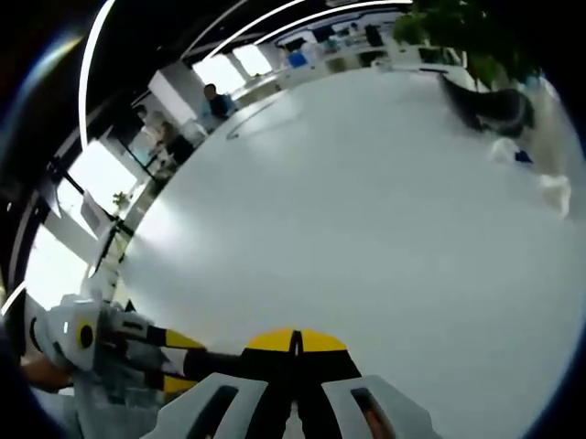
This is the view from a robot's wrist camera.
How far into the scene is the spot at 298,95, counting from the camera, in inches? The spot at 298,95 sits about 24.6 in away.
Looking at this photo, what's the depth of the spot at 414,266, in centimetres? Close to 13.8 cm.
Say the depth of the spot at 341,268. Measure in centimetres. Maybe 16.9 cm.
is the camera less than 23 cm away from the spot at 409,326 Yes.
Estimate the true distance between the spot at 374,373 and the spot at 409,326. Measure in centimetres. Around 4.4 cm.
